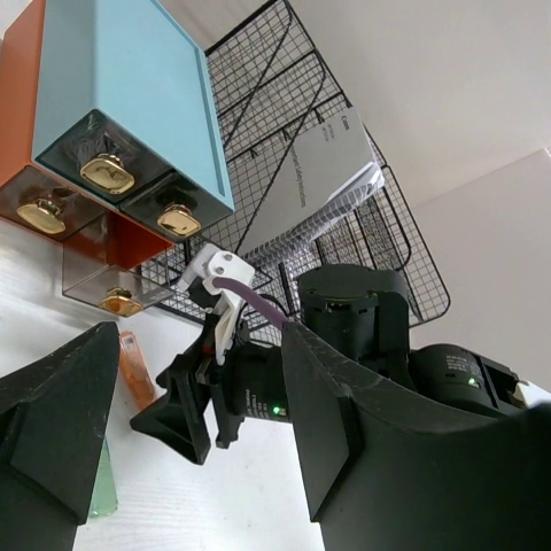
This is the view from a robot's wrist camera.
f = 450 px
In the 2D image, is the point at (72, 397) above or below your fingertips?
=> below
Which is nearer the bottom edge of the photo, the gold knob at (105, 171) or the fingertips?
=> the fingertips
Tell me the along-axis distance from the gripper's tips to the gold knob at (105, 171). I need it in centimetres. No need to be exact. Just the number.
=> 19
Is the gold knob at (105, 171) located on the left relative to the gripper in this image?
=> yes
